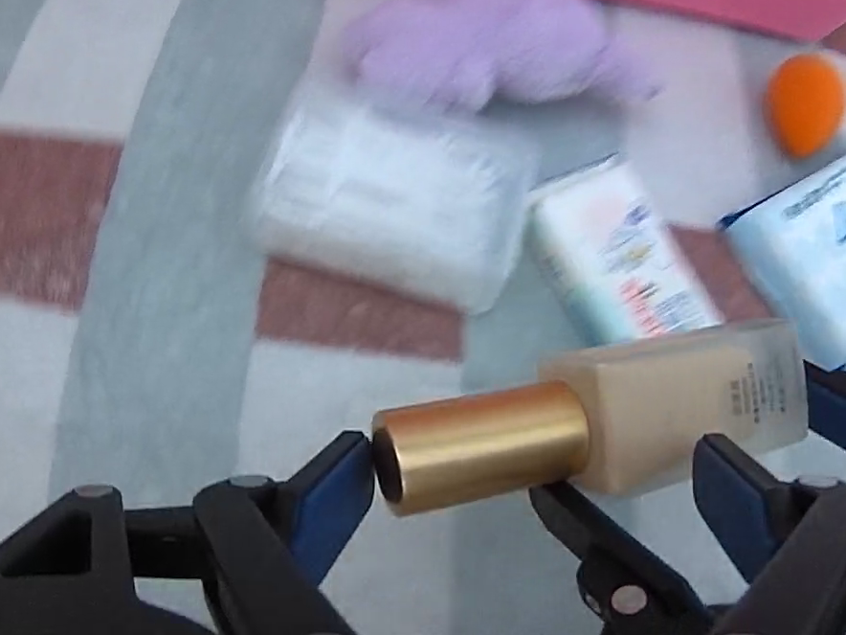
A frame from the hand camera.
Sweeping a vertical line from the image's left edge toward its right, would it reach the tissue pack near (618,263) before the wet wipes pack near (838,244)? Format: JSON
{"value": "yes"}

Which is safer from a crop that removes the bottom part of the photo, the wet wipes pack near (838,244) or the orange sponge? Format: JSON
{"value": "the orange sponge"}

Turn this picture upside down. Is the foundation bottle near (676,397) then on the right or left of the wet wipes pack near (838,244)? Format: JSON
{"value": "right"}

Which way should the camera pan to push the tissue pack near (618,263) out of the frame as quickly as possible: left or right? Format: JSON
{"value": "left"}

If one were laid flat on top of the other, which could completely hide the other from above, the gold cap near (484,445) or the purple plush? Format: JSON
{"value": "the purple plush"}

Using a heat-style depth colormap where near is light and far is dark, would the orange sponge or the foundation bottle near (676,397) be the darker patch? Answer the orange sponge or the foundation bottle near (676,397). Format: JSON
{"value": "the orange sponge"}

